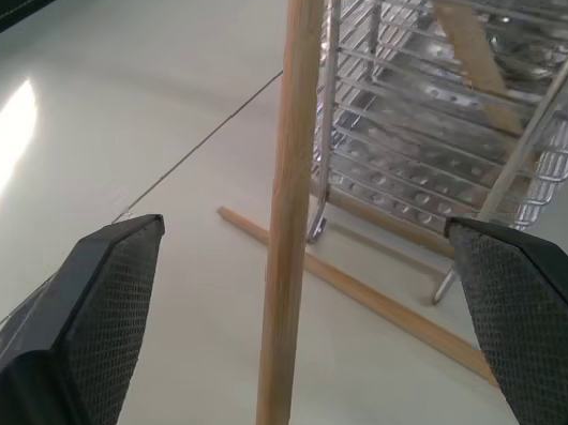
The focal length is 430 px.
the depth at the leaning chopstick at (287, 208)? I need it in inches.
About 3.3 in from the camera.
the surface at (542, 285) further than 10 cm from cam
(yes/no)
No.
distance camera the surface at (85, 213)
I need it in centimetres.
20.3 cm, roughly.
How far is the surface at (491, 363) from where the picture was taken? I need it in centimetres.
Its depth is about 8.5 cm.
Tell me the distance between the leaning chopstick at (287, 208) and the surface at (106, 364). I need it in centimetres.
Straight line: 4.2 cm.
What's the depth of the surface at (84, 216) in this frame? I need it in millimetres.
Estimated at 202 mm.
